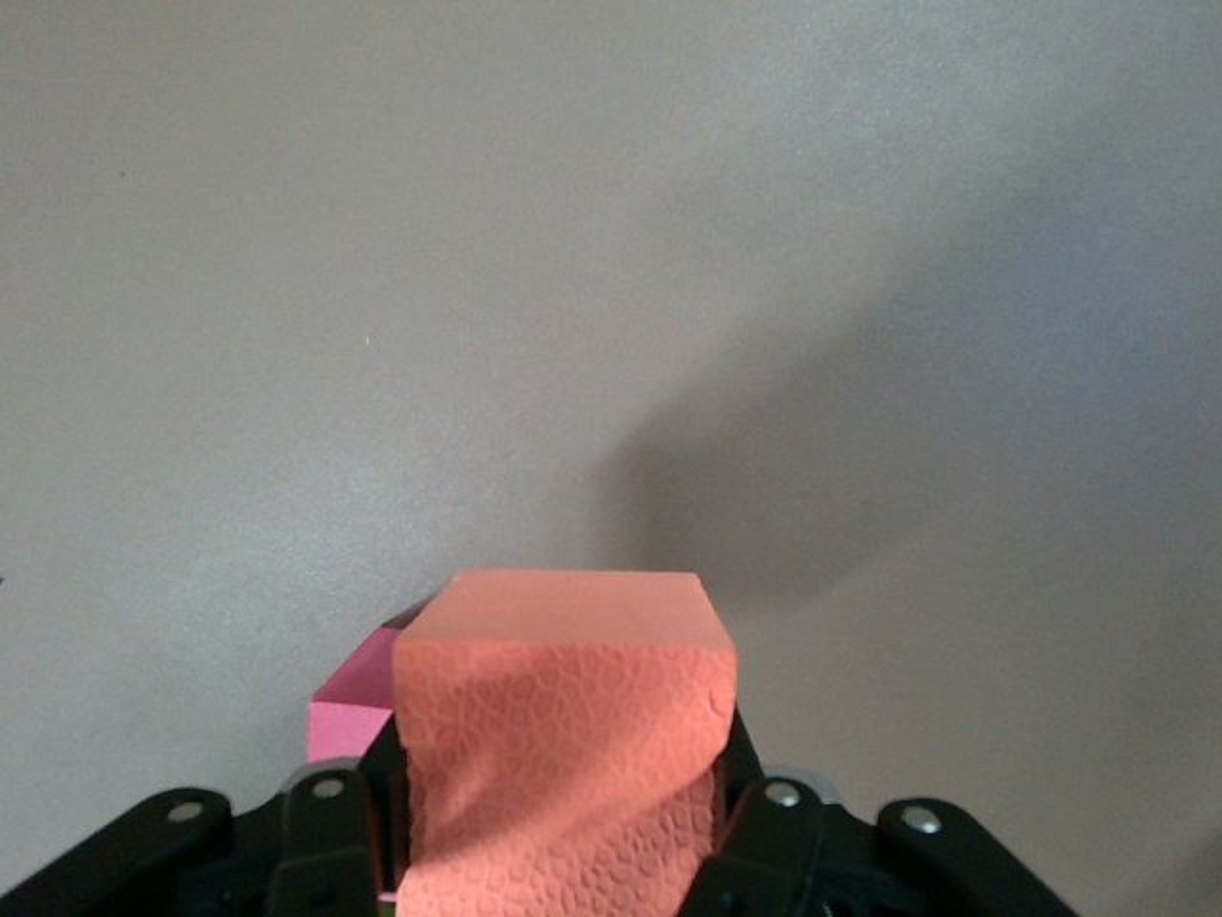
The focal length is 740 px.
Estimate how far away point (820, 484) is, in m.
0.255
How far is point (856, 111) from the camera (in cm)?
23.7
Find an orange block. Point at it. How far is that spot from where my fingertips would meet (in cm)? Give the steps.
Where the fingertips would meet: pixel (570, 746), depth ~ 16.4 cm
Orange block: pixel (566, 698), depth ~ 12.5 cm
Ahead = object depth - fingertip depth = 12.5 - 16.4 = -3.9 cm
Right of the fingertips ~ 0.2 cm
Down from the fingertips ~ -2.3 cm
Distance = sqrt(ahead**2 + right**2 + down**2) = sqrt((-3.9)**2 + 0.2**2 + (-2.3)**2) = 4.5 cm
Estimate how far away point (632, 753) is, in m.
0.126
